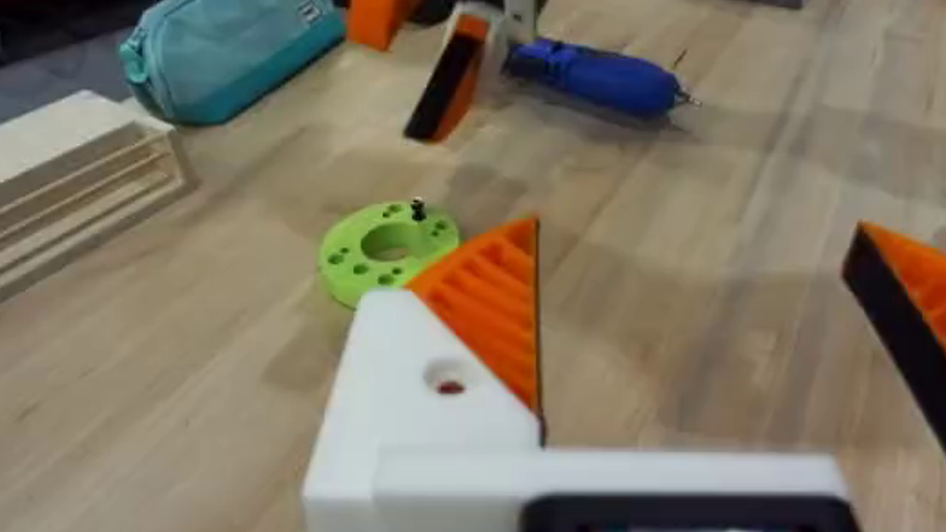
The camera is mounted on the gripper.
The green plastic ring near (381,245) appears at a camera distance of 432 mm.
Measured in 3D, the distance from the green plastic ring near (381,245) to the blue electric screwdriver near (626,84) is 250 mm.
